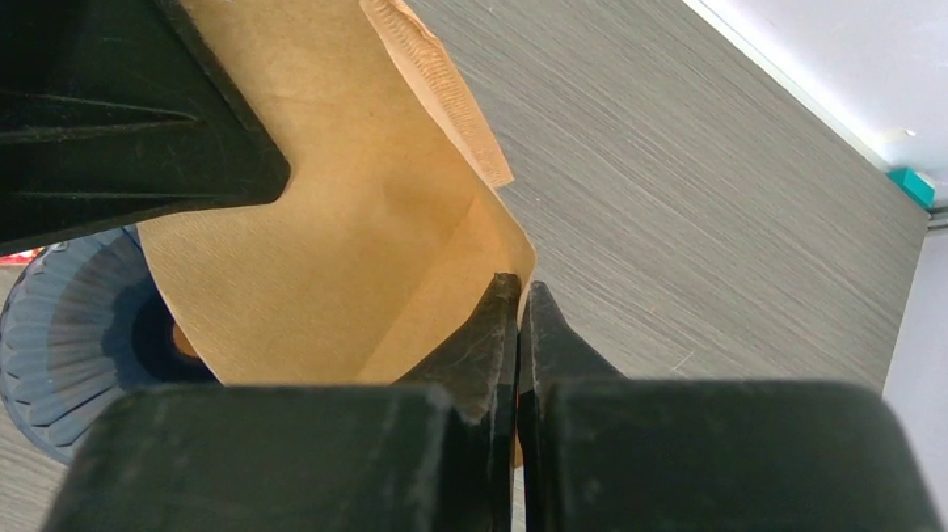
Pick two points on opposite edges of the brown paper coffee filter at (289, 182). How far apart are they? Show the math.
Actual span ≈ 8.5 cm
Edges: (148, 258), (446, 98)
Span in the image = √((446 - 148)² + (258 - 98)²) = 338 px
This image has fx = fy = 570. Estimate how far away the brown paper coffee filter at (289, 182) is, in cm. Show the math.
Depth = focal length · actual span / span in the image = 570 · 8.5 / 338 = 14.3 cm
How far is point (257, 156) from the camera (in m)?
0.138
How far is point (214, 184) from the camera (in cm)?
13.4
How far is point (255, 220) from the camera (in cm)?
15.0
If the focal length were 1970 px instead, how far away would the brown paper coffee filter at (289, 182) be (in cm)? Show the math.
Depth = focal length · actual span / span in the image = 1970 · 8.5 / 338 = 49.5 cm
